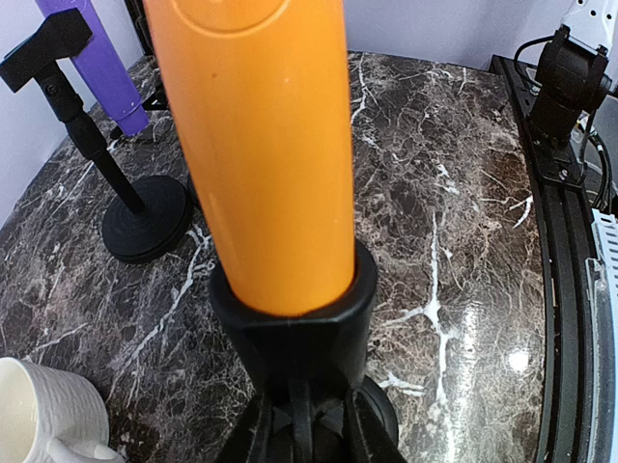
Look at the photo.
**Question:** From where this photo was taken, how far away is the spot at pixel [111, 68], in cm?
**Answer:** 19.1 cm

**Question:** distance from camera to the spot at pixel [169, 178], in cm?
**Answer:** 34.7 cm

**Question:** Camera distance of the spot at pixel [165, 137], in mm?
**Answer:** 413 mm

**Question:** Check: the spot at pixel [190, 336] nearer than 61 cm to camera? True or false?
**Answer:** true

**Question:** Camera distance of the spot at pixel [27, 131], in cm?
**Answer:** 40.8 cm

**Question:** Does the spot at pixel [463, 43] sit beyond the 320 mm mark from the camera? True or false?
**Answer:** true

